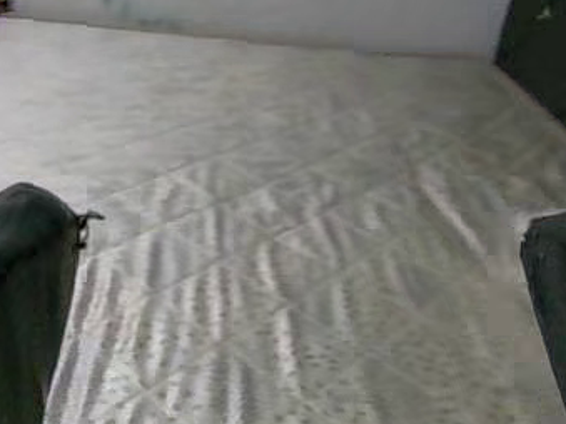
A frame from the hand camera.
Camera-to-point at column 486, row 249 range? around 89.3 cm
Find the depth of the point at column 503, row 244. around 90.8 cm
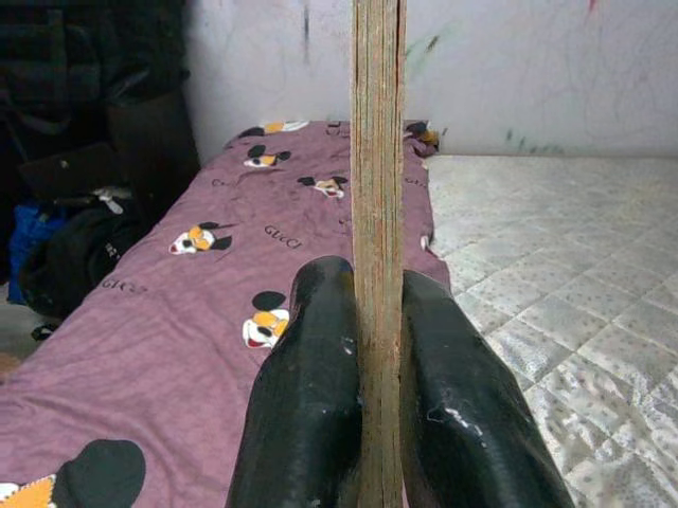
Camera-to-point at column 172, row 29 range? around 109.0 cm
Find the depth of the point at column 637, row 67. around 112.6 cm
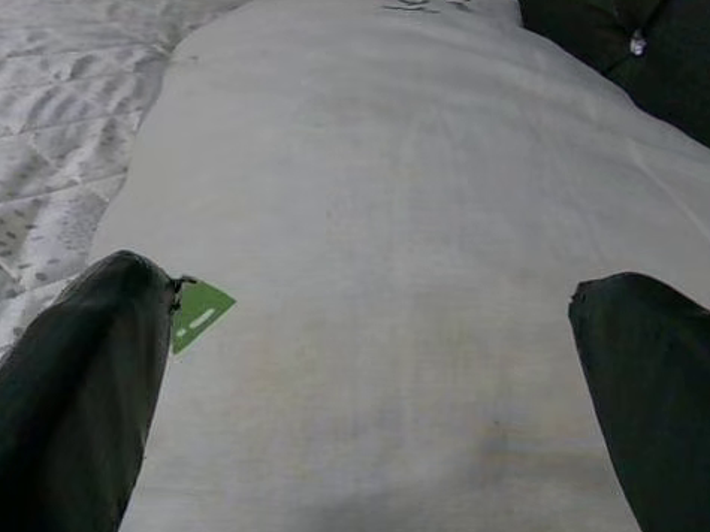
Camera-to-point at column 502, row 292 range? around 17.3 cm
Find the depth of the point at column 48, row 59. around 68.6 cm
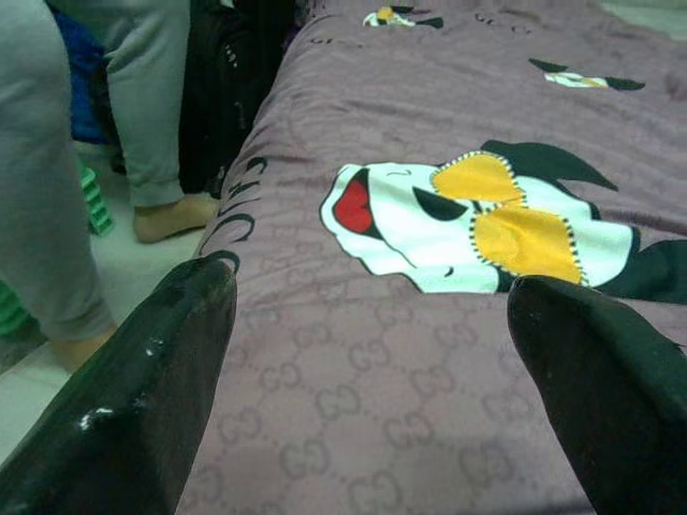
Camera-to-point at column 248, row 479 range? around 14.8 cm
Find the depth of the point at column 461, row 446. around 14.5 cm
